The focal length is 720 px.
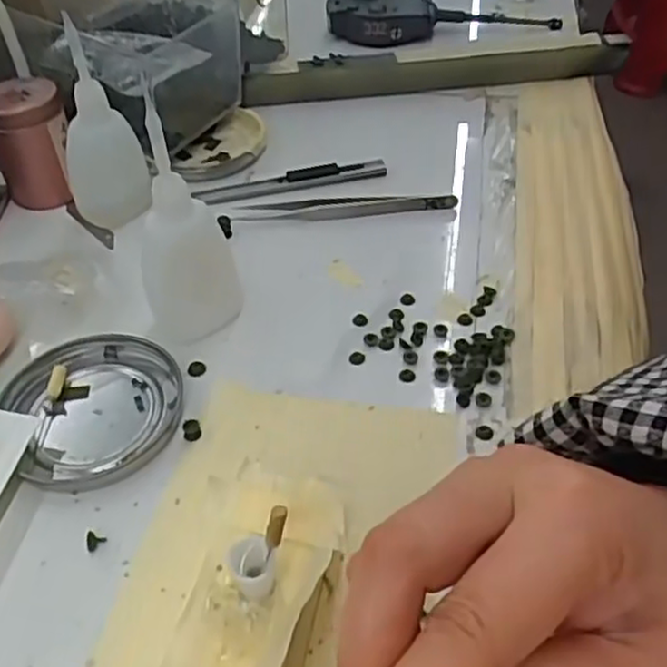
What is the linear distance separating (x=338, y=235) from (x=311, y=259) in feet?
0.084

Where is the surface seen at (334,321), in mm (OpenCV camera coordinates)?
(1, -6, 357)

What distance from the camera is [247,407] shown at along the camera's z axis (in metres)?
0.321

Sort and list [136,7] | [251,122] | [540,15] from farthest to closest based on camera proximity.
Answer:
[540,15], [136,7], [251,122]

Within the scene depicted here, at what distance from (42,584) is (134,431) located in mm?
70

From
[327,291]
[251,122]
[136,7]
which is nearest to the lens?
[327,291]

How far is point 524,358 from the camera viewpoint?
332 millimetres

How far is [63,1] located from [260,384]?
37.7 centimetres

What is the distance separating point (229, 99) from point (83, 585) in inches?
13.34

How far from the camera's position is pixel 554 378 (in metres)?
0.323

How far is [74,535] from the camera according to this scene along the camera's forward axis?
0.920 ft

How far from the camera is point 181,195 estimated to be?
0.312 metres

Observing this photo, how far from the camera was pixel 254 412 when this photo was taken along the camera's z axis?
0.319m

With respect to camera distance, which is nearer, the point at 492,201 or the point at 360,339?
the point at 360,339

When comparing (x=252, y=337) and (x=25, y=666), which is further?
(x=252, y=337)

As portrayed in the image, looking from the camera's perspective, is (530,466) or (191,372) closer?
(530,466)

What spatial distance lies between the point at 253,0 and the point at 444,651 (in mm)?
478

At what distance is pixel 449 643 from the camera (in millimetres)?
155

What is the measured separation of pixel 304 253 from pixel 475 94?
0.706 feet

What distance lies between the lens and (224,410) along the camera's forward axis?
32.0cm

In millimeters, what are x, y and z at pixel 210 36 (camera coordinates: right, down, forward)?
(-80, -194, 463)

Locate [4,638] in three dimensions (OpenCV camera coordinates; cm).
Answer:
(-11.3, 10.5, 25.4)

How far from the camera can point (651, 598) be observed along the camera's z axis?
0.176m
